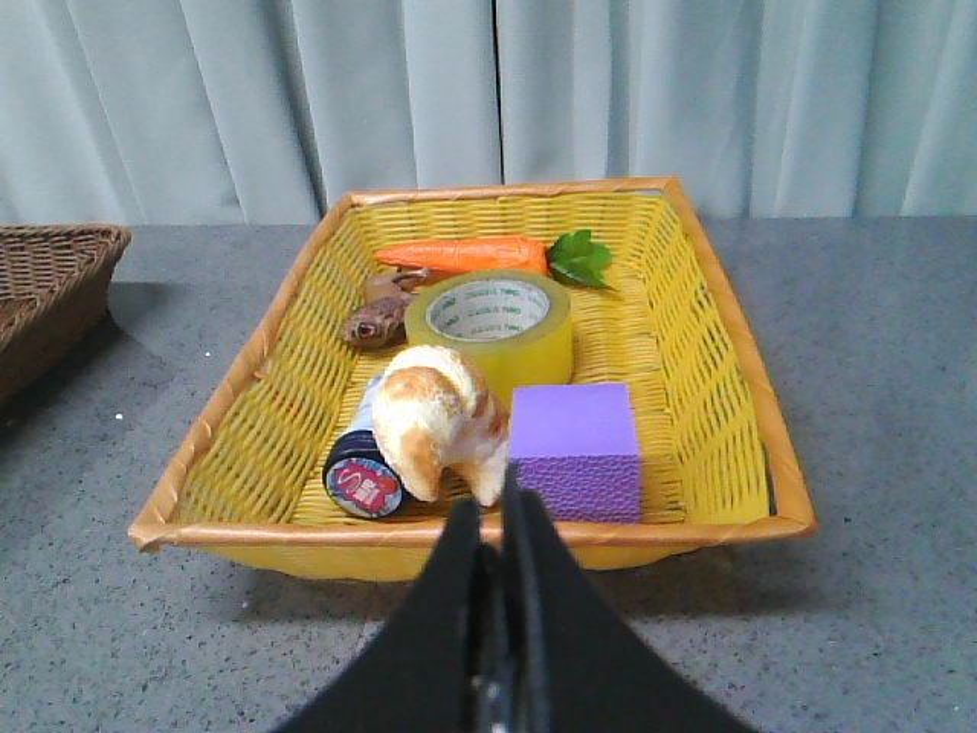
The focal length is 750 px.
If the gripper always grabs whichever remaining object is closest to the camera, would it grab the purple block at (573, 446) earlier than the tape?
Yes
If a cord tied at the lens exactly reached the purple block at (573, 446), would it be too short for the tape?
Yes
